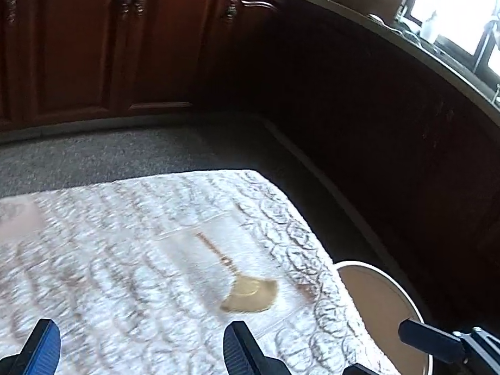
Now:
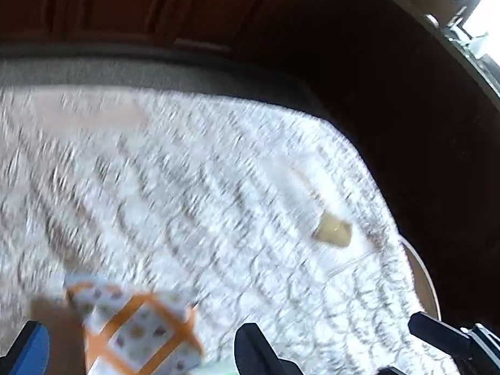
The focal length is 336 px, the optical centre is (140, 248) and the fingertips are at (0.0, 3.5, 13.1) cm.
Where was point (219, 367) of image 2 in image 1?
out of view
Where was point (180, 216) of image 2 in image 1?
[69, 317]
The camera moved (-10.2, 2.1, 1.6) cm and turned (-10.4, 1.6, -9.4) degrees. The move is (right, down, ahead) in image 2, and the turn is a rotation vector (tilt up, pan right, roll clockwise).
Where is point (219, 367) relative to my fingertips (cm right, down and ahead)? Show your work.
In image 1: out of view, so can't triangulate
Depth by eye ≈ 17.8 cm
Right of the camera ≈ 4.5 cm
Down from the camera ≈ 6.7 cm
From the fingertips = (right, down, depth) - fingertips = (4.5, 6.7, 17.8) - (0.0, 3.5, 13.1) = (4.5, 3.2, 4.7) cm
Between the fingers? no
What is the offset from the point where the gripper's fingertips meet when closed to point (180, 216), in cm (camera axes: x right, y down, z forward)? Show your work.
In image 1: (69, 317)
Lens distortion: small
Corrected for the turn = (69, 317) rotated by (10.4, -1.6, 9.4) degrees = (55, 243)
Disparity in x = 55 - 180 = -125 px
Pixels from centre = 55 - 140 = -85 px
Depth = (focal length * move right - pixels from centre * move ahead) / disparity = (336 * (-10.2) - (-85) * 1.6) / (-125) = (-3427.2 - (-136)) / (-125) = -3291.2 / (-125) = 26.3 cm
Right of the camera = (x - centre x) * depth / focal length = (180 - 140) * 26.3 / 336 = 3.1 cm
Down from the camera = (y - centre y) * depth / focal length = (216 - 248) * 26.3 / 336 = -2.5 cm
From the fingertips = (right, down, depth) - fingertips = (3.1, -2.5, 26.3) - (0.0, 3.5, 13.1) = (3.1, -6.0, 13.2) cm
Between the fingers? no
